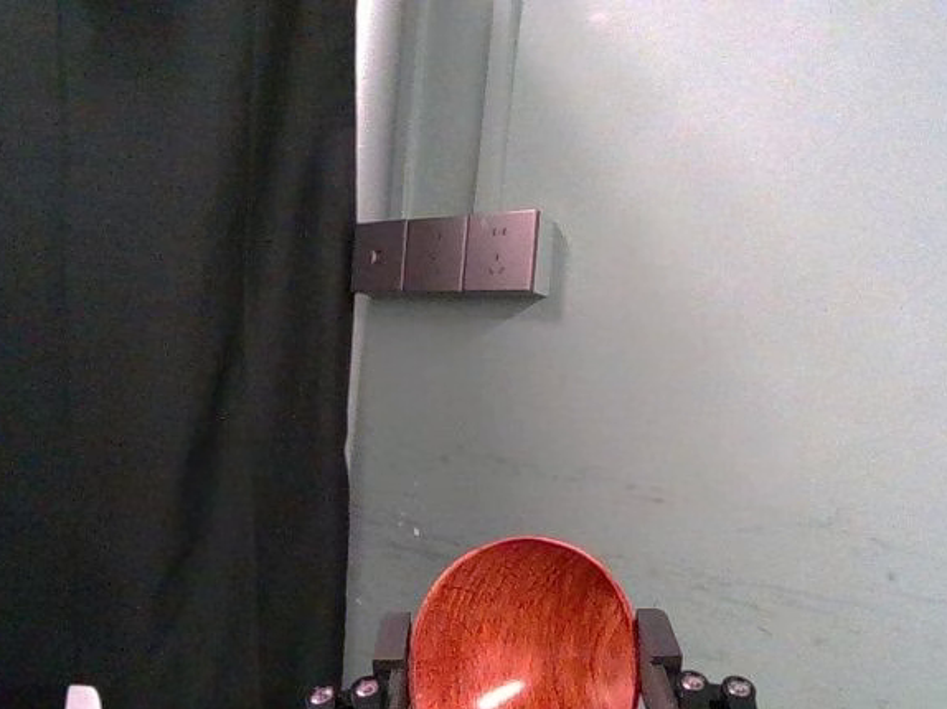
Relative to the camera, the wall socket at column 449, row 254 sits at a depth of 74.3cm.
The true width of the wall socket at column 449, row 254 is 8.4cm.
